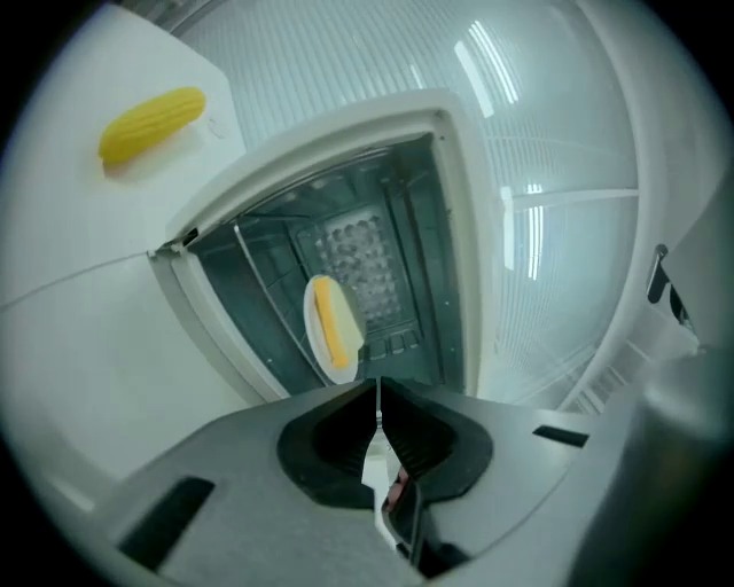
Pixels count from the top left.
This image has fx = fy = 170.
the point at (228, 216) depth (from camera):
4 inches
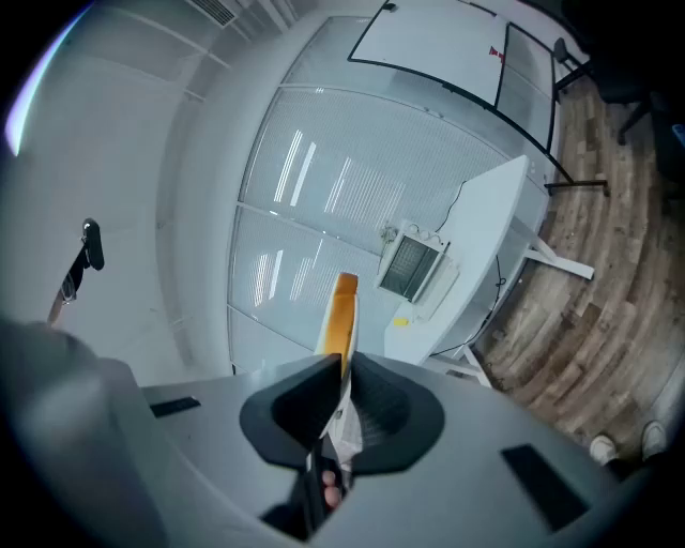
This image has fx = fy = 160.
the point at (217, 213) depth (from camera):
53 inches
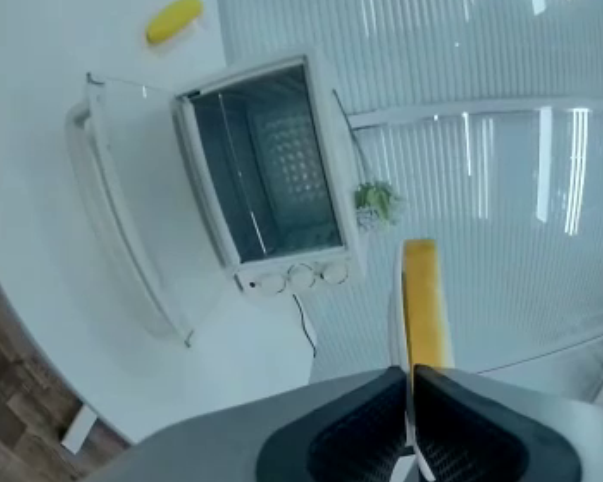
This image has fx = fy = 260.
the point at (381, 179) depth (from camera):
27 inches
